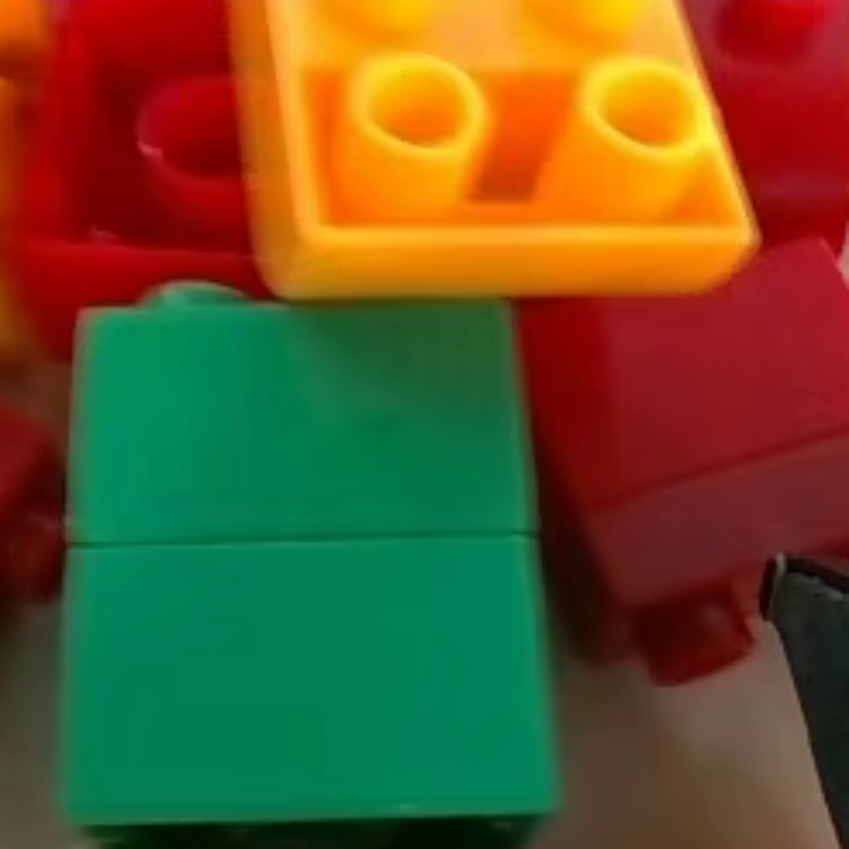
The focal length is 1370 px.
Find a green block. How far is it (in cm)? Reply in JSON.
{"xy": [232, 422], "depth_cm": 9.9}
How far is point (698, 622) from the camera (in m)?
0.11
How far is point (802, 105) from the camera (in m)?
0.12
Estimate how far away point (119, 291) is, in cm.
11.3
